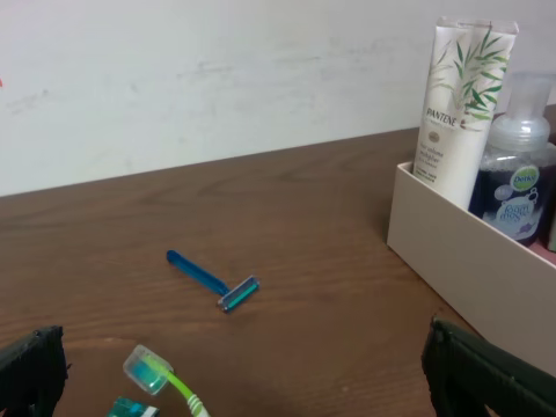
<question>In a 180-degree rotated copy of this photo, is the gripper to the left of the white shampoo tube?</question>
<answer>no</answer>
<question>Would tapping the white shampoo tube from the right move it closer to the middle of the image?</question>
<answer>yes</answer>
